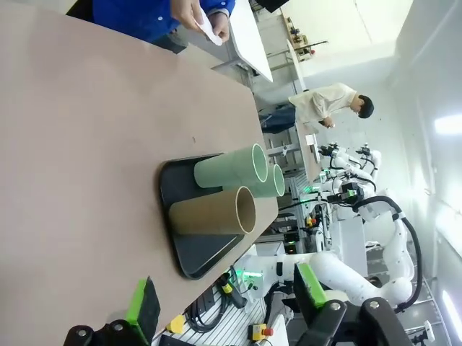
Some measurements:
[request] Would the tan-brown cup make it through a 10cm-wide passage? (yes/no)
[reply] Yes.
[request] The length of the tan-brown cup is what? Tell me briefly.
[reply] I'd put the tan-brown cup at 16.6cm.
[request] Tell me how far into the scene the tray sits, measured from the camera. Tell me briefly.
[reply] 57.4cm.
